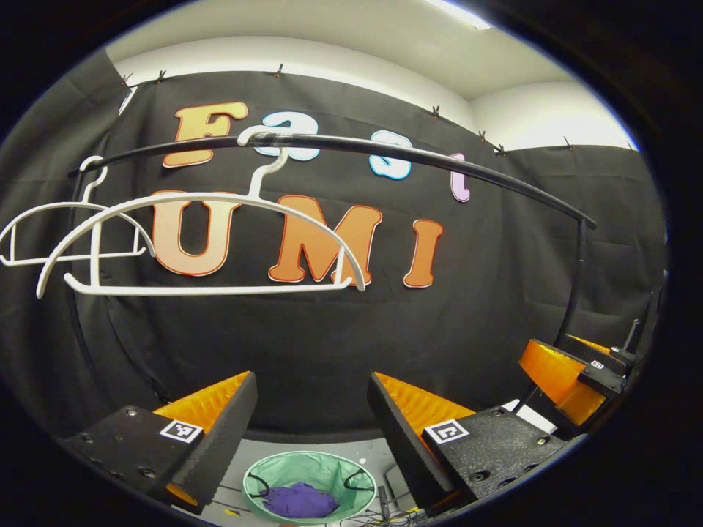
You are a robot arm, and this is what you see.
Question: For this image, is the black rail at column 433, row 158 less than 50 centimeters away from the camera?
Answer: yes

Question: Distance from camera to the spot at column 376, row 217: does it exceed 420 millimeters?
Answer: yes

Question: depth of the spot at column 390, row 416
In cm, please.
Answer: It's about 9.8 centimeters away.

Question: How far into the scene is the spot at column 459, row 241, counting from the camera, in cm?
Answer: 91.1 centimeters from the camera.

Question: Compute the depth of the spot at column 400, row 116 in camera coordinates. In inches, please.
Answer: Close to 33.4 inches.

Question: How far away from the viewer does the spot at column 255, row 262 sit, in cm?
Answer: Roughly 70.5 centimeters.

